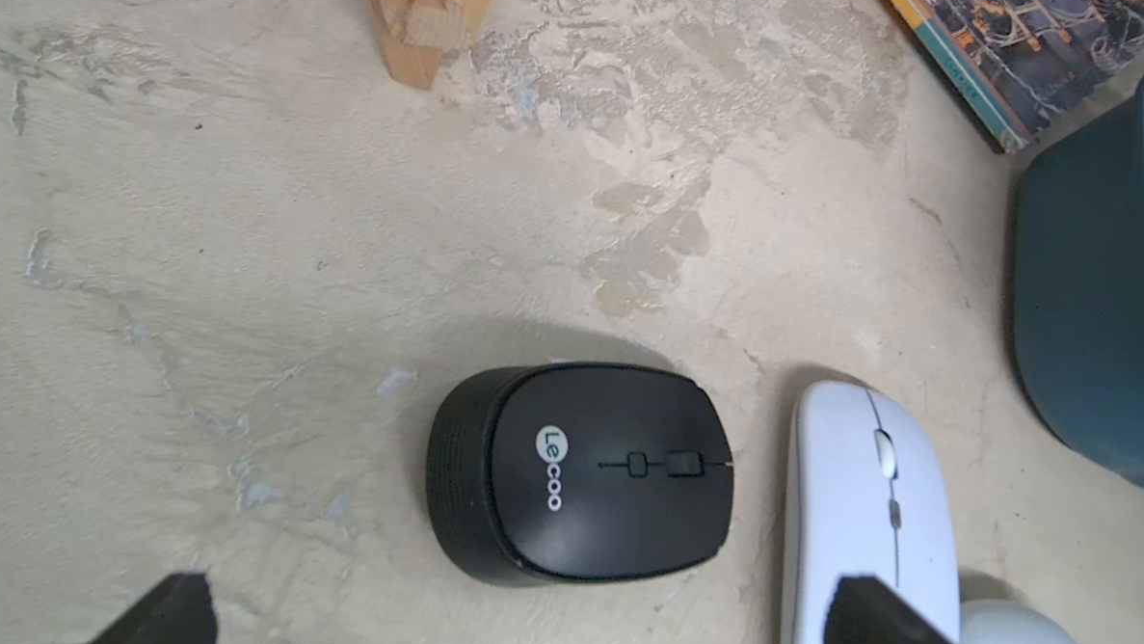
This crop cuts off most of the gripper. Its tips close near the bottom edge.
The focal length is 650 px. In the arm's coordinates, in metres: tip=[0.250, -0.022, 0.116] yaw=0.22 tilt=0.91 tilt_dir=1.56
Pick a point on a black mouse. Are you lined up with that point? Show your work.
Black mouse: pixel (585, 469)
Spot straight below the gripper: (425, 572)
Offset right in the image ≈ 0.037 m
Offset up in the image ≈ 0.024 m
Image right, in the arm's axes = (cos(yaw), sin(yaw)) = (cos(0.22), sin(0.22)) = (0.976, 0.218)
Image up, in the arm's axes = (-sin(yaw), cos(yaw)) = (-0.218, 0.976)
Move = offset right · image right + offset up · image up = 0.037 · (0.976, 0.218) + 0.024 · (-0.218, 0.976) = (0.031, 0.031) m
New position = tip + move = (0.250, -0.022) + (0.031, 0.031) = (0.281, 0.009) m
Distance to move = √(0.031² + 0.031²) = 0.044 m
Lined up (within 0.02 m)? 0.044 ≥ 0.02, so no
